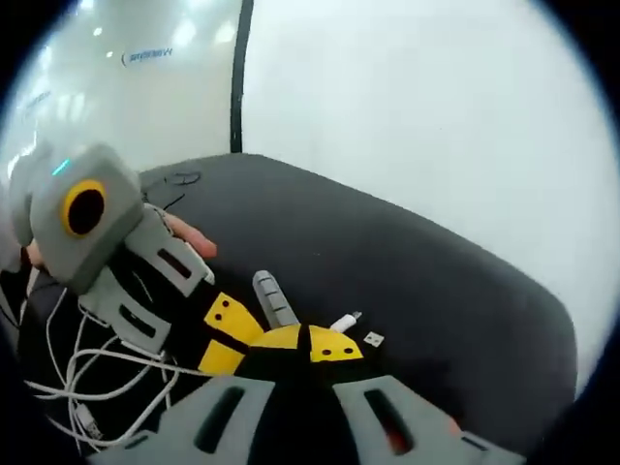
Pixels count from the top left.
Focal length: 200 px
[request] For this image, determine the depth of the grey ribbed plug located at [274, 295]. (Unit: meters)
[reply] around 0.15 m
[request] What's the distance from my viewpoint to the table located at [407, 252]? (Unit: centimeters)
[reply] around 22 cm
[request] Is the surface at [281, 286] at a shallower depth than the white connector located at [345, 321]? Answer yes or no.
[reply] no
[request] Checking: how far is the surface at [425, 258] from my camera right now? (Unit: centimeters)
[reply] around 22 cm
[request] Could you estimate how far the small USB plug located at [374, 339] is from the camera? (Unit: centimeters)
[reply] around 13 cm
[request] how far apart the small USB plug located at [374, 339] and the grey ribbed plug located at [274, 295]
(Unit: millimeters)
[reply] around 81 mm
